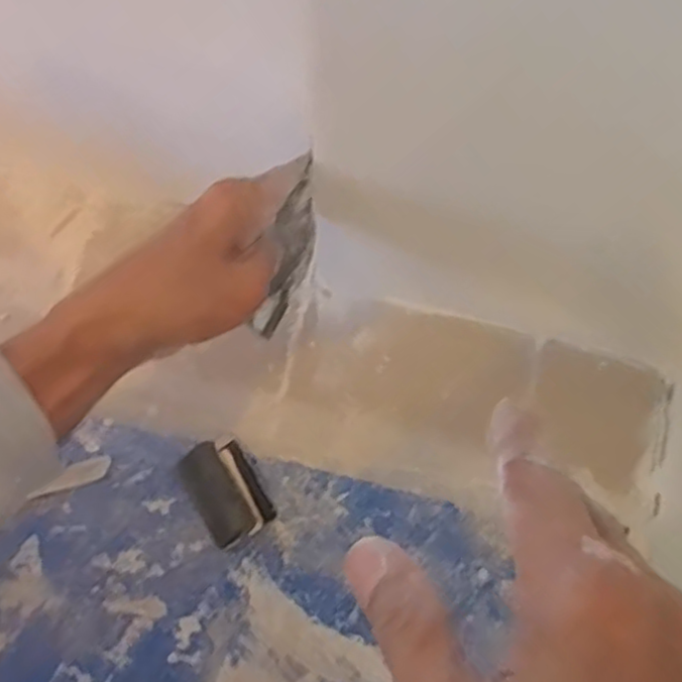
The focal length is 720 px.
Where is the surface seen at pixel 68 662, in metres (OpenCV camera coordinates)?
(-0.208, 0.244, 0.545)

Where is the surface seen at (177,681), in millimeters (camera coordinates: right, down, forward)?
(-124, 258, 544)

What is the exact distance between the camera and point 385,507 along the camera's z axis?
57.4 centimetres

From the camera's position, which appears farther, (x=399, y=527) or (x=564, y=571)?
(x=399, y=527)

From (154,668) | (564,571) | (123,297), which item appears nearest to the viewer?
(564,571)

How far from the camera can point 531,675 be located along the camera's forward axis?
0.553 feet

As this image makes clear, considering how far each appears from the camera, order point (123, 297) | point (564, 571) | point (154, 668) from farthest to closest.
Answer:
point (154, 668)
point (123, 297)
point (564, 571)

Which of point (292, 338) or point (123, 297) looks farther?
point (292, 338)

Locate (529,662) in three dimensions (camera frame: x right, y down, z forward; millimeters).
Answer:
(45, 77, 171)

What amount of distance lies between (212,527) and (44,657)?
15.9cm

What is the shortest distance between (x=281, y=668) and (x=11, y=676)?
8.01 inches

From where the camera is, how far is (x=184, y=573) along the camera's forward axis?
56.1 cm

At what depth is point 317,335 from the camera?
0.61 metres

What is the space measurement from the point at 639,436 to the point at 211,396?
0.36 m

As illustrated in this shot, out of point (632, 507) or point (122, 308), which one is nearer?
point (122, 308)

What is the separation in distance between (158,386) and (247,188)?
0.28 metres

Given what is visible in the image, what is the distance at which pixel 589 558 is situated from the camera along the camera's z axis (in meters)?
0.18

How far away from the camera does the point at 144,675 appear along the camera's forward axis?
1.786ft

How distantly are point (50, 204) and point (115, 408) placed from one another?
0.632 feet

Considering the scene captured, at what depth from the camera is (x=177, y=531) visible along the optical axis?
568 millimetres

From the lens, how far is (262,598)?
557mm

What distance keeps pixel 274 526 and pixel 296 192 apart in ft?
0.94

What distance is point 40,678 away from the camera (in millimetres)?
541
